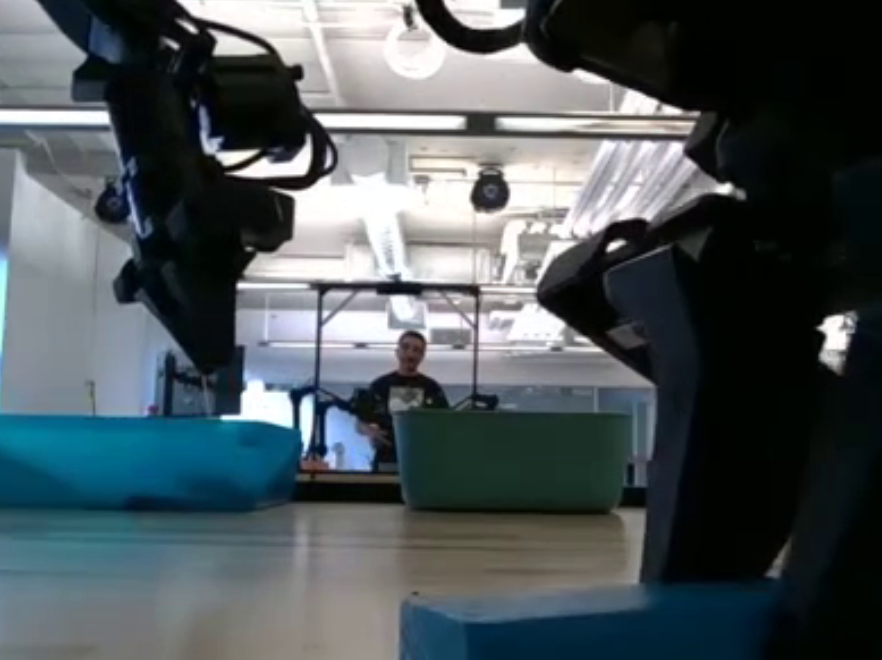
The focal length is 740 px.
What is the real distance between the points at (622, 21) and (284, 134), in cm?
47.4
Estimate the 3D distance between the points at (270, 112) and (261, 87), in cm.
1.8
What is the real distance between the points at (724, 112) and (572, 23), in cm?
4.3
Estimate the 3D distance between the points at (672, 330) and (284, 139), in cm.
47.9
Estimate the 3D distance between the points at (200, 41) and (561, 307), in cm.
41.9
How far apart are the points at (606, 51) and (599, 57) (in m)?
0.003
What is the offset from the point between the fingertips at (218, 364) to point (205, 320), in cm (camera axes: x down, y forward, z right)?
-2.8, -2.9, 0.0
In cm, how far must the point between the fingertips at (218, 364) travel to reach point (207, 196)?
13.3
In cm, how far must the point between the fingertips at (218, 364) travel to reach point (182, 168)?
13.6
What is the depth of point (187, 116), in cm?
51.6
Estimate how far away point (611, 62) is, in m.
0.15
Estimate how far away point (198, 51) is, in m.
0.51
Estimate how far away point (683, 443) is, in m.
0.15
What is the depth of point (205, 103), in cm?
53.7
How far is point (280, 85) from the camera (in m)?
0.55
